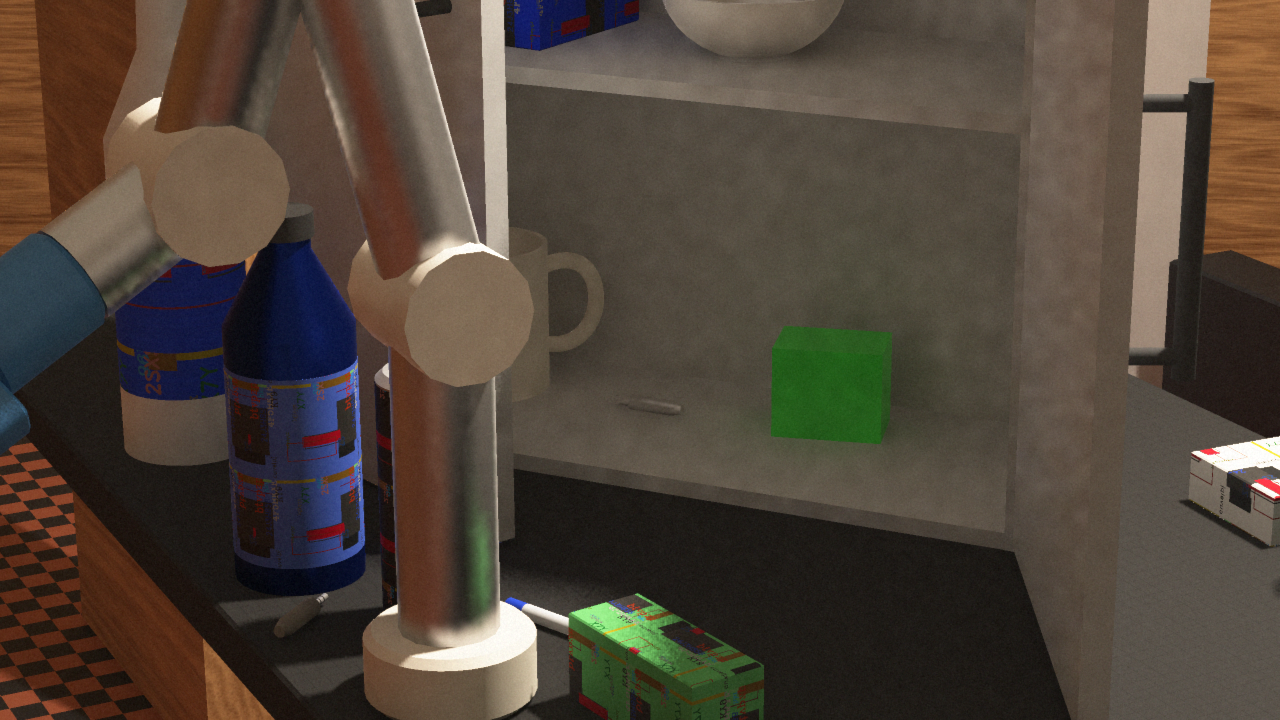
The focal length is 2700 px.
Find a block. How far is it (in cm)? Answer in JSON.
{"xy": [831, 384], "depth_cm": 155.3}
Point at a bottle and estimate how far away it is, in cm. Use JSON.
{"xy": [293, 421], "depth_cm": 134.9}
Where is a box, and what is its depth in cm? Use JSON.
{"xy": [657, 666], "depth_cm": 119.6}
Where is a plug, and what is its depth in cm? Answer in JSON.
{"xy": [299, 616], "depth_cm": 133.6}
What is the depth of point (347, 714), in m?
1.250
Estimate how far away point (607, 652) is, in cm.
122.9
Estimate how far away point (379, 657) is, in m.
1.235
